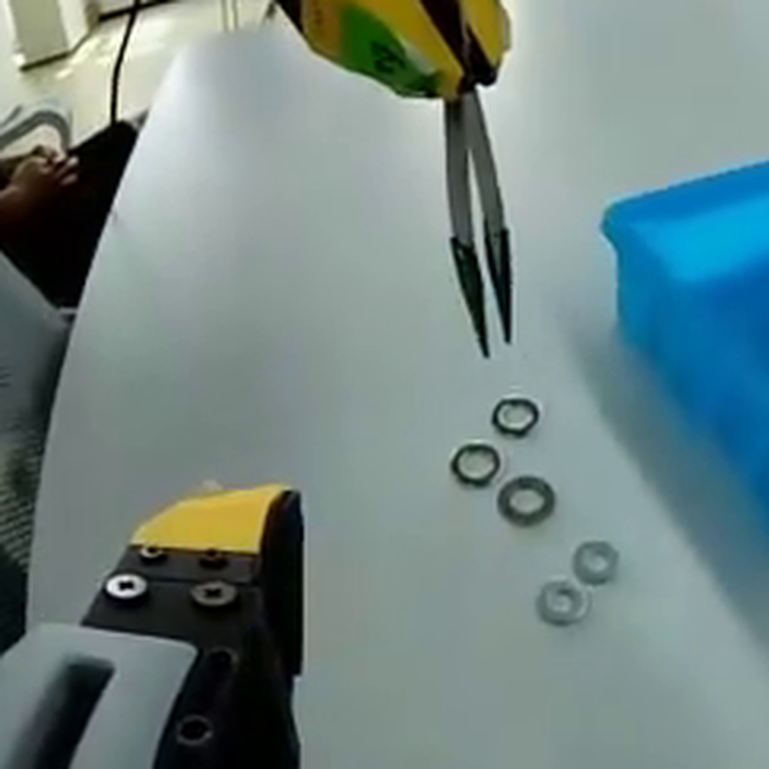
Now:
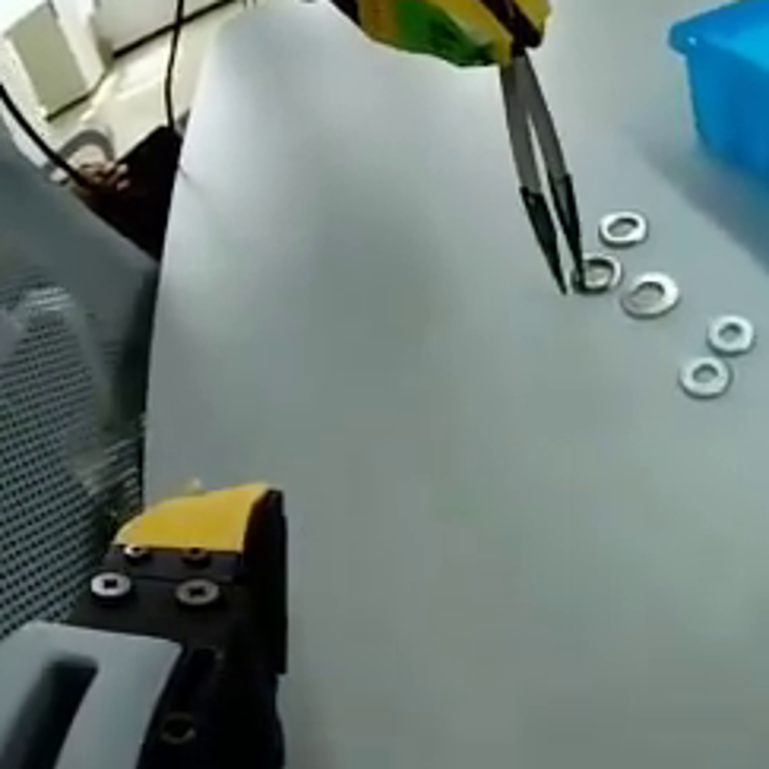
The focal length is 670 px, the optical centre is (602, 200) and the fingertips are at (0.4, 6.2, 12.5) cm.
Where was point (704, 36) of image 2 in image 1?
[637, 225]
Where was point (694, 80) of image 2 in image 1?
[622, 266]
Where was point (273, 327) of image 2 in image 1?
[172, 425]
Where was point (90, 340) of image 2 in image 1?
out of view
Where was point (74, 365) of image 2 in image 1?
out of view
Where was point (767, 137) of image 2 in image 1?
[681, 350]
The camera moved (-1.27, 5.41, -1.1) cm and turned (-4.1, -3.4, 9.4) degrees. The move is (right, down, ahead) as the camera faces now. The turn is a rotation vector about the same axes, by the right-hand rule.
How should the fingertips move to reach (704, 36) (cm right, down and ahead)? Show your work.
In image 1: (637, 225)
Lens distortion: small
Corrected for the turn = (637, 225) rotated by (4.1, 3.4, -9.4) degrees = (677, 168)
Disparity in y = 168 − 36 = 132 px
Pixels from centre = 168 − 200 = -32 px
Depth = (focal length × move down − pixels from centre × move ahead) ÷ disparity = (670 × 5.41 − (-32) × (-1.1)) ÷ 132 = (3624.7 − 35.2) ÷ 132 = 3589.5 ÷ 132 = 27.2 cm
Right of the camera ≈ 4.2 cm
Down from the camera ≈ -6.8 cm
From the fingertips = (right, down, depth) − fingertips = (4.2, -6.8, 27.2) − (0.4, 6.2, 12.5) = (3.8, -13.0, 14.7) cm
Is that point where the fingertips would close? no
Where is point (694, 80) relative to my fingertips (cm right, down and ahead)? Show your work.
In image 1: (622, 266)
Lens distortion: small
Corrected for the turn = (622, 266) rotated by (4.1, 3.4, -9.4) degrees = (668, 211)
Disparity in y = 211 − 80 = 131 px
Pixels from centre = 211 − 200 = 11 px
Depth = (focal length × move down − pixels from centre × move ahead) ÷ disparity = (670 × 5.41 − 11 × (-1.1)) ÷ 131 = (3624.7 − (-12.1)) ÷ 131 = 3636.8 ÷ 131 = 27.8 cm
Right of the camera = (x − centre x) × depth ÷ focal length = (694 − 602) × 27.8 ÷ 670 = 3.8 cm
Down from the camera = (y − centre y) × depth ÷ focal length = (80 − 200) × 27.8 ÷ 670 = -5.0 cm
From the fingertips = (right, down, depth) − fingertips = (3.8, -5.0, 27.8) − (0.4, 6.2, 12.5) = (3.4, -11.2, 15.3) cm
Is that point where the fingertips would close? no
